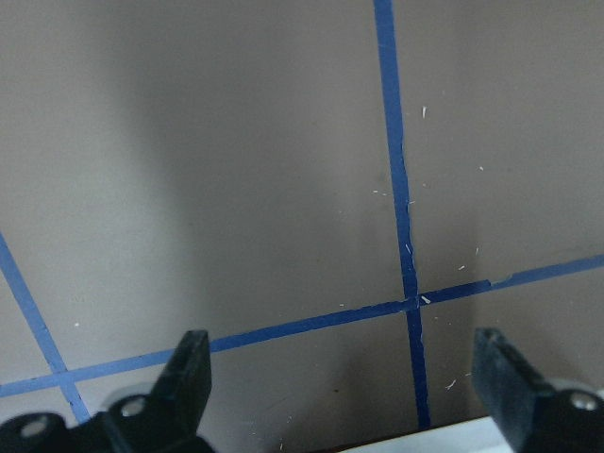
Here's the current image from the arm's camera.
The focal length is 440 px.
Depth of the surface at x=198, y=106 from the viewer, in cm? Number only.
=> 24.2
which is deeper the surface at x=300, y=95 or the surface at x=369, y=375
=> surface at x=369, y=375
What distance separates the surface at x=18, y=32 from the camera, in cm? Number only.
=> 22.0
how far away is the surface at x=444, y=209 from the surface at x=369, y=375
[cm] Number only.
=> 13.1
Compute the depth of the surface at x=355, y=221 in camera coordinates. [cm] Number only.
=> 27.5
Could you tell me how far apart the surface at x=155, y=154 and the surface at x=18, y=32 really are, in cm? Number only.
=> 8.7
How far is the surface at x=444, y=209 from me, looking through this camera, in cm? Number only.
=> 27.8
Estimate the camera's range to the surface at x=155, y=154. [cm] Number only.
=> 24.8
